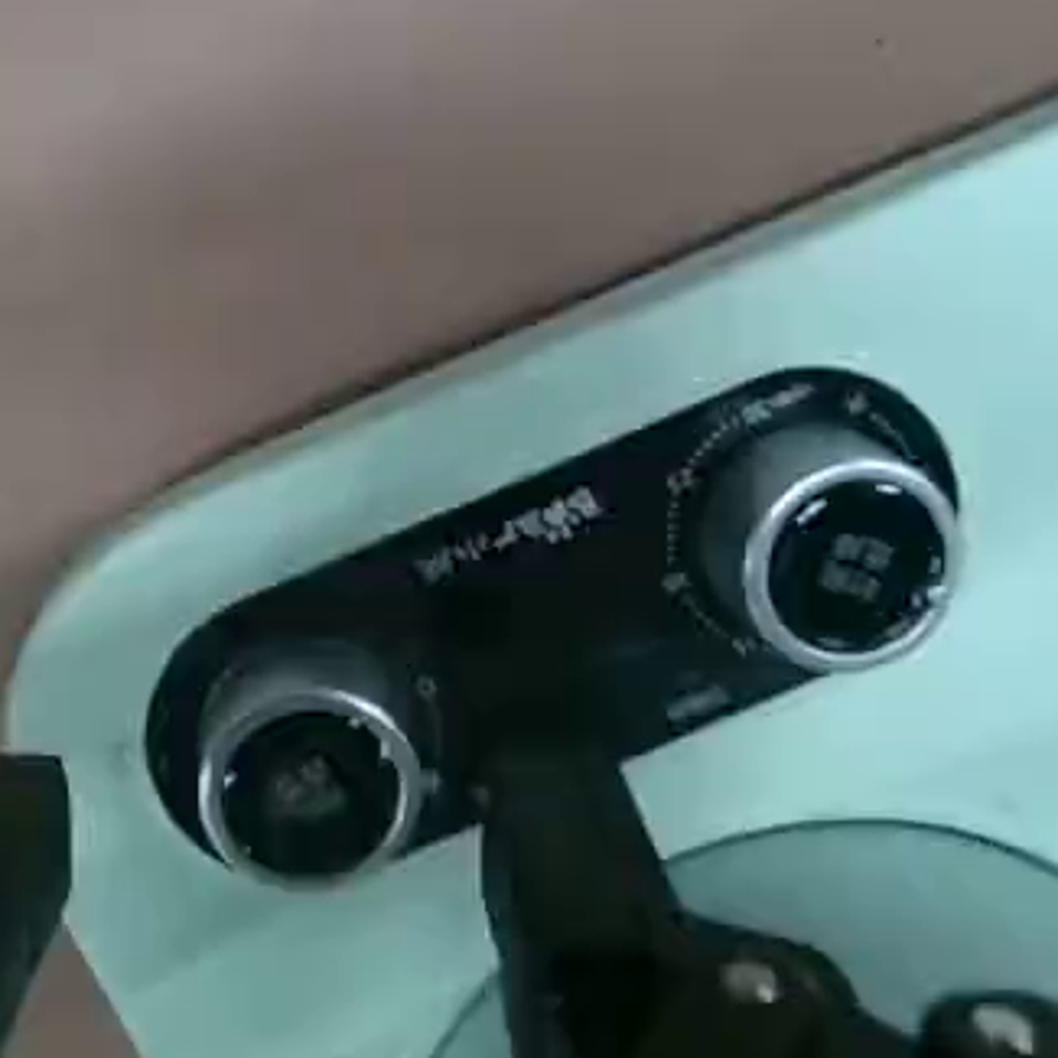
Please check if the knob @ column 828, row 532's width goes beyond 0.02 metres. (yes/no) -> yes
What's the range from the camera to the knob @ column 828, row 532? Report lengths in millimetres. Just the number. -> 168
